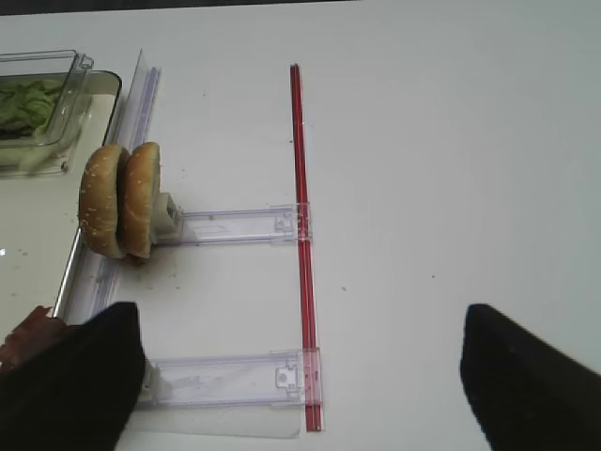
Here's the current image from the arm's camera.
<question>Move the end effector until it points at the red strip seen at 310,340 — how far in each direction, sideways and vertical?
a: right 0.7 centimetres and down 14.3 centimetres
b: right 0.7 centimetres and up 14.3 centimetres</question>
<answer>a</answer>
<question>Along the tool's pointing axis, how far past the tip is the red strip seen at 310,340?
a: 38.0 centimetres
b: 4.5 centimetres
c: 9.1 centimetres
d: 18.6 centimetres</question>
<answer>d</answer>
